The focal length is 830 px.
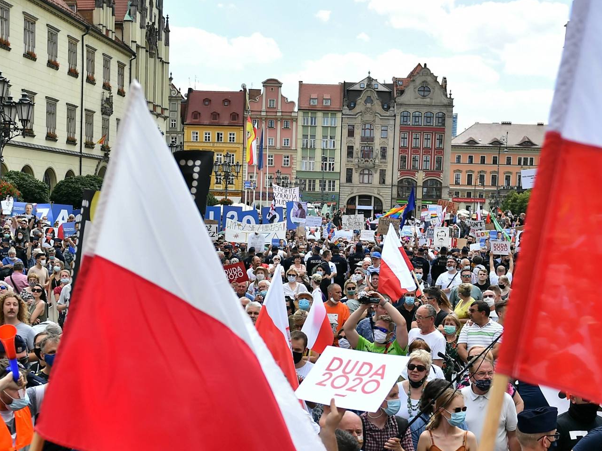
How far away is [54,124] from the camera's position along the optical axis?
47401mm

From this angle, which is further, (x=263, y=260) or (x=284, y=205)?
(x=284, y=205)

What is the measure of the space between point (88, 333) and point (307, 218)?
2242 centimetres

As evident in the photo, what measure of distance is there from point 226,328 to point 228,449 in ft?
1.28

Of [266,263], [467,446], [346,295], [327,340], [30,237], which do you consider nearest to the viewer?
[467,446]

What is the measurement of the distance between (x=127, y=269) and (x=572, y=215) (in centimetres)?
137

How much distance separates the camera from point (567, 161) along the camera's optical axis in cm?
219

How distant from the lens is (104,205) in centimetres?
262

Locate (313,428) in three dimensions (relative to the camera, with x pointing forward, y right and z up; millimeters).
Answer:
(2878, 45, -716)

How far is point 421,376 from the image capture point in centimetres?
679

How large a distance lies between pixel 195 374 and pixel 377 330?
7.48 meters

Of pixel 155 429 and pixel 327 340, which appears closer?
pixel 155 429

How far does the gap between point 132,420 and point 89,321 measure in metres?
0.34

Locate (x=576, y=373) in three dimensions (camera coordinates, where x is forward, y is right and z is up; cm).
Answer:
(208, 70, -38)

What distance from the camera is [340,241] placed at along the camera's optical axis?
2740cm

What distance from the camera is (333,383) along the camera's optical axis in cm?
576

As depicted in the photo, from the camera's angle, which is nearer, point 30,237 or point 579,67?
point 579,67

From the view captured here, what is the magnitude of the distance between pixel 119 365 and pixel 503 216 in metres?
57.9

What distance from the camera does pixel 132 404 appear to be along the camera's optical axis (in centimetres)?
256

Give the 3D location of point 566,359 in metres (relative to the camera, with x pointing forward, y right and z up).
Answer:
(2.11, 0.69, -0.35)

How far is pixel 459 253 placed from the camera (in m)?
21.9

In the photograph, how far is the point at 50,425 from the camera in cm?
248

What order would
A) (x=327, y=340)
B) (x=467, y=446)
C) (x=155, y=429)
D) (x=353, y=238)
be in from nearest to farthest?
(x=155, y=429), (x=467, y=446), (x=327, y=340), (x=353, y=238)
